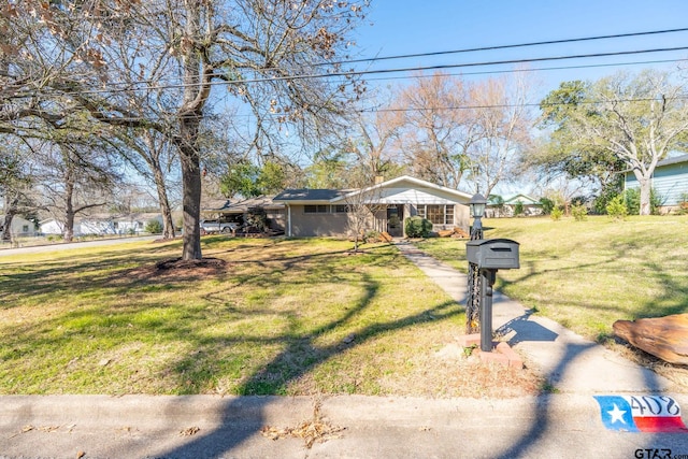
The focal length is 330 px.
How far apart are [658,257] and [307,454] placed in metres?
10.4

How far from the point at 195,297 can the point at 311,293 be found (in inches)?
84.7

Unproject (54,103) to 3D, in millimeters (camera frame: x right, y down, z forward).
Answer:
(-5253, -2280, 5969)

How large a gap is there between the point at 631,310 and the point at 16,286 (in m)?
12.2

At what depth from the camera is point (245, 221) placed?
25.8 metres

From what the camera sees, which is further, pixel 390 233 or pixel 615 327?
pixel 390 233

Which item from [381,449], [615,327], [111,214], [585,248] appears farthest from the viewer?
[111,214]

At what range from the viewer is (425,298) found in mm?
5898

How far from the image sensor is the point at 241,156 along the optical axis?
28.3ft

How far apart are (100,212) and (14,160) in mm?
60941

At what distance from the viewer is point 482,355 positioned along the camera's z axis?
3.14 m

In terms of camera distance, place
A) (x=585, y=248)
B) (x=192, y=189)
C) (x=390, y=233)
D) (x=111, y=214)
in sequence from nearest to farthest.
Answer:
(x=192, y=189) < (x=585, y=248) < (x=390, y=233) < (x=111, y=214)

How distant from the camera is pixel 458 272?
8688 mm

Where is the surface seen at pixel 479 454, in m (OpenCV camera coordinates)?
(0.91, 1.50, 2.20)

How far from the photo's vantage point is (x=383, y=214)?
20.2 metres

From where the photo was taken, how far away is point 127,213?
185 feet

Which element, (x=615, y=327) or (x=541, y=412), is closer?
(x=541, y=412)

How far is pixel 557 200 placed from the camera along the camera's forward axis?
29.1 metres

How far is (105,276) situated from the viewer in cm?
859

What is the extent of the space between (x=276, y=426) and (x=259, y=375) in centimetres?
61

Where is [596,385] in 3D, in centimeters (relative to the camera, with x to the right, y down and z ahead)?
(217, 134, 283)

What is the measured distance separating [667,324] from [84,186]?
11.3 m
